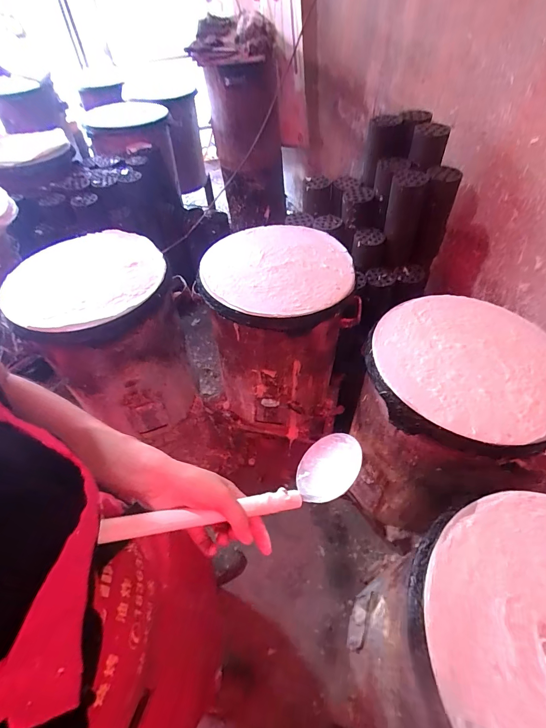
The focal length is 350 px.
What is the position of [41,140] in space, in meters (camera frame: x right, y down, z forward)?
(-1.024, -0.992, 1.555)

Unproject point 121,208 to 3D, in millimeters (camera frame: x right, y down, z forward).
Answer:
(-607, -624, 1410)

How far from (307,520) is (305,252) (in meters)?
0.857

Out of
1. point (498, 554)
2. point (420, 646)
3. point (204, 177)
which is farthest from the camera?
point (204, 177)

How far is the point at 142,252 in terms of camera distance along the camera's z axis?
0.911 metres

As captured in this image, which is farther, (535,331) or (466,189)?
(466,189)

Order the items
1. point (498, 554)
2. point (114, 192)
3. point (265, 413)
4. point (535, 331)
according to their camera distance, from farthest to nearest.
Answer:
point (114, 192), point (265, 413), point (535, 331), point (498, 554)

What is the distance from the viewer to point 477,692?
14.74 inches

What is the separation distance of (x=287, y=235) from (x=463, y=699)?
3.050 ft

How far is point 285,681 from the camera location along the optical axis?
986 millimetres

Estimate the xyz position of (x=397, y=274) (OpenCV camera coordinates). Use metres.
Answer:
(0.395, -0.286, 1.119)

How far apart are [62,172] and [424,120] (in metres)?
1.374

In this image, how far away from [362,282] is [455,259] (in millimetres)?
379

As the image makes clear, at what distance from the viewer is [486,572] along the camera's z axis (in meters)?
0.445

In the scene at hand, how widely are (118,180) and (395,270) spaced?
113.0 centimetres

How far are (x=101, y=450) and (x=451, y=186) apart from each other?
3.839 ft

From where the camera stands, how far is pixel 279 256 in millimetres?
892

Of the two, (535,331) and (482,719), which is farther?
(535,331)

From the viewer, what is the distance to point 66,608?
226mm

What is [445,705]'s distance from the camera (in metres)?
0.374

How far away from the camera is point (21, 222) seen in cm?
136.2

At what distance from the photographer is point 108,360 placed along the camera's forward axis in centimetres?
83.5

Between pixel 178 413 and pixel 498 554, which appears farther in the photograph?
pixel 178 413
